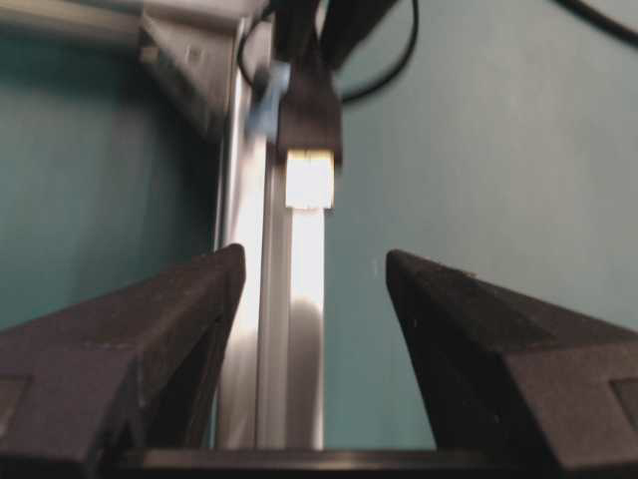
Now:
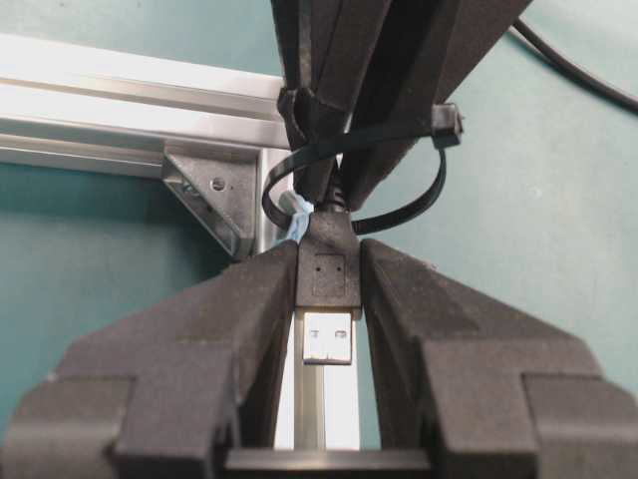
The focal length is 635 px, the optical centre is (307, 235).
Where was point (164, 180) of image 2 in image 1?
[141, 48]
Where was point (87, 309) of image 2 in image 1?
[56, 172]
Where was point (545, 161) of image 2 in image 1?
[524, 71]
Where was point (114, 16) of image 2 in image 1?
out of view
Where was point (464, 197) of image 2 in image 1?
[441, 98]
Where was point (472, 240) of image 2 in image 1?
[445, 141]
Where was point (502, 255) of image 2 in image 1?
[474, 158]
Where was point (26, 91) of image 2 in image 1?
out of view
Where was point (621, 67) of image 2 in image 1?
out of view
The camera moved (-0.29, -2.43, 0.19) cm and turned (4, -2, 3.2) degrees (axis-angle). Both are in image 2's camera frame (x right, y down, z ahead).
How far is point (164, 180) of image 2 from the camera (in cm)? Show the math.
Same point in image 1: (141, 48)
Lens distortion: small
With the camera's turn undone = (141, 48) rotated by (-4, 2, -3.2) degrees = (158, 105)
Disparity in y = 105 − 180 = -75 px
Pixels from centre = 105 − 235 = -130 px
Depth = (focal length × move down − pixels from centre × move ahead) / disparity = (635 × (-2.43) − (-130) × 0.19) / (-75) = (-1543.05 − (-24.7)) / (-75) = -1518.35 / (-75) = 20.2 cm
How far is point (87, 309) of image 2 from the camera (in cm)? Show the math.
Same point in image 1: (56, 172)
Lens distortion: small
With the camera's turn undone = (56, 172) rotated by (-4, 2, -3.2) degrees = (80, 230)
Disparity in y = 230 − 309 = -79 px
Pixels from centre = 230 − 235 = -5 px
Depth = (focal length × move down − pixels from centre × move ahead) / disparity = (635 × (-2.43) − (-5) × 0.19) / (-79) = (-1543.05 − (-0.95)) / (-79) = -1542.1 / (-79) = 19.5 cm
